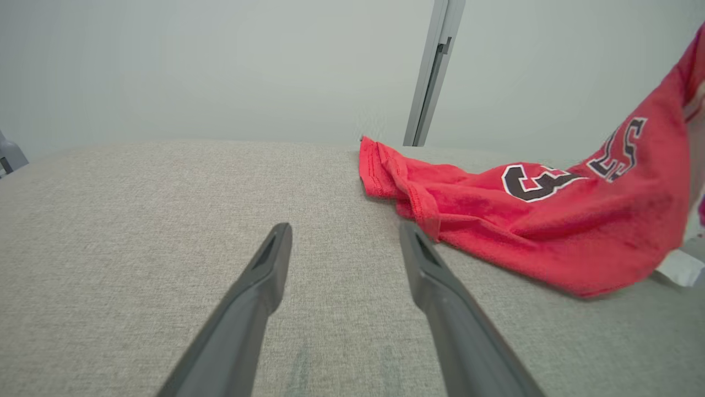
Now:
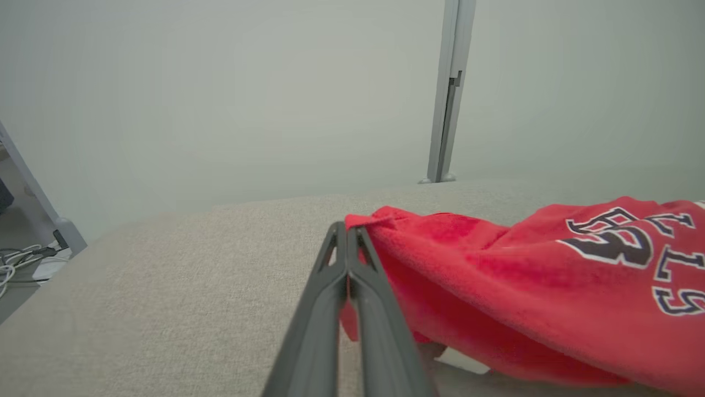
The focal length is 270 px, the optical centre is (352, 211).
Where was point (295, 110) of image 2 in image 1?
[272, 53]
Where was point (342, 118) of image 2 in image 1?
[322, 69]
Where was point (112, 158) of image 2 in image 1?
[66, 80]
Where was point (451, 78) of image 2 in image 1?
[440, 45]
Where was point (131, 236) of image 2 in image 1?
[72, 157]
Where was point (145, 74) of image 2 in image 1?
out of view
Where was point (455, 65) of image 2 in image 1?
[445, 31]
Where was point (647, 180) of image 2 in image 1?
hidden
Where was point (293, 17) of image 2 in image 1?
out of view
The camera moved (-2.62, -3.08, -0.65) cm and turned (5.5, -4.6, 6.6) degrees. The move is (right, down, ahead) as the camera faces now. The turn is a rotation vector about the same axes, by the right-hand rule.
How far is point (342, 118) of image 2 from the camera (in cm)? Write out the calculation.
In image 1: (322, 69)
Lens distortion: small
With the camera's turn undone = (322, 69) rotated by (-5.5, 4.6, -6.6) degrees = (331, 104)
Disparity in y = 104 - 118 = -14 px
Pixels from centre = 104 - 211 = -107 px
Depth = (focal length · move down - pixels from centre · move ahead) / disparity = (270 · (-3.08) - (-107) · (-0.65)) / (-14) = (-831.6 - 69.55) / (-14) = -901.15 / (-14) = 64.4 cm
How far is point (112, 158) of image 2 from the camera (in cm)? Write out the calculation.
In image 1: (66, 80)
Lens distortion: too large to triangulate
Depth by eye ≈ 60.5 cm
